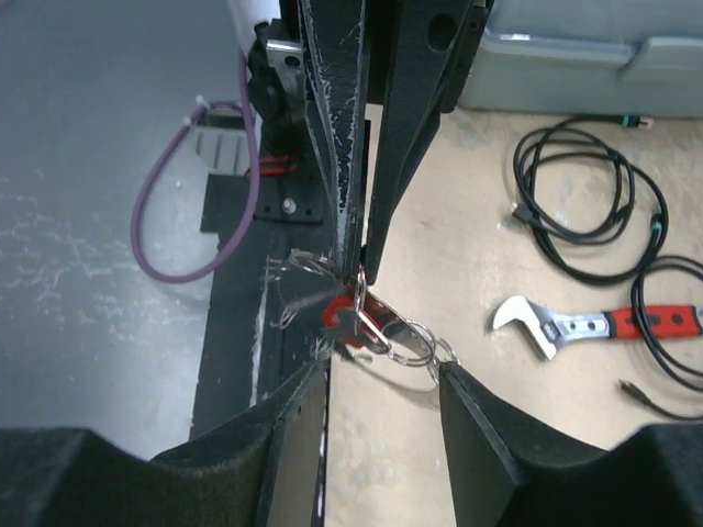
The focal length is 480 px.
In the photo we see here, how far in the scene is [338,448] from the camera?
409 millimetres

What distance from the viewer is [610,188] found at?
536 mm

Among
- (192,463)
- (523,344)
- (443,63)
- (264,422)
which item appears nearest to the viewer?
(192,463)

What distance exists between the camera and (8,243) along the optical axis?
447 millimetres

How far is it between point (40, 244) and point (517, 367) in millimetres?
455

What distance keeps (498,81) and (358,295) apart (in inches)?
16.74

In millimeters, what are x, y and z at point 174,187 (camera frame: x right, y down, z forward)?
(-173, -75, 483)

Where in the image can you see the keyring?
(411, 342)

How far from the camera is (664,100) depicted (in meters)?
0.540

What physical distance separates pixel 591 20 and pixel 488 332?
316mm

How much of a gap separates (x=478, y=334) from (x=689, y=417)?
224 mm

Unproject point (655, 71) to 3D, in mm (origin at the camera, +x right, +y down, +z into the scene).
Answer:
(319, -201, 475)

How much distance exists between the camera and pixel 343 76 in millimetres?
136

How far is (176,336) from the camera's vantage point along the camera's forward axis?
1.404 ft

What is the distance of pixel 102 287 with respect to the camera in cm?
43.9

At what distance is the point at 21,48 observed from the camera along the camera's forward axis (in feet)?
1.733

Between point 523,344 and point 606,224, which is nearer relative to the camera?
point 523,344

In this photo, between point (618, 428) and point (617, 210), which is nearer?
point (618, 428)
